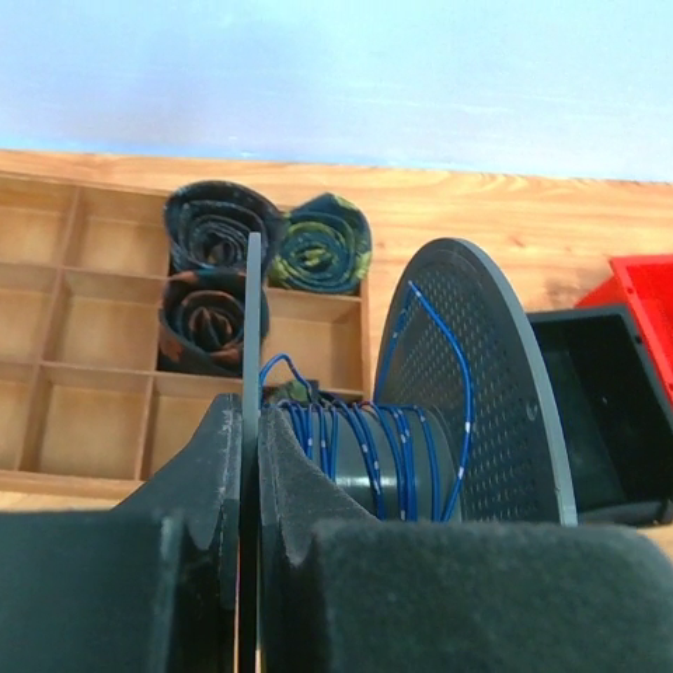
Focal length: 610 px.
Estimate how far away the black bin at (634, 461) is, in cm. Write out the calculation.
True size ≈ 17.9 cm
Opposite edges: (592, 308), (646, 525)
Size in pixels = sqrt((646 - 592)^2 + (525 - 308)^2) = 224 px
Distance = focal length * true size / size in pixels = 610 * 17.9 / 224 = 48.7 cm
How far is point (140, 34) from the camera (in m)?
0.487
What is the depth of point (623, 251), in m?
0.642
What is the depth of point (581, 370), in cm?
56.1
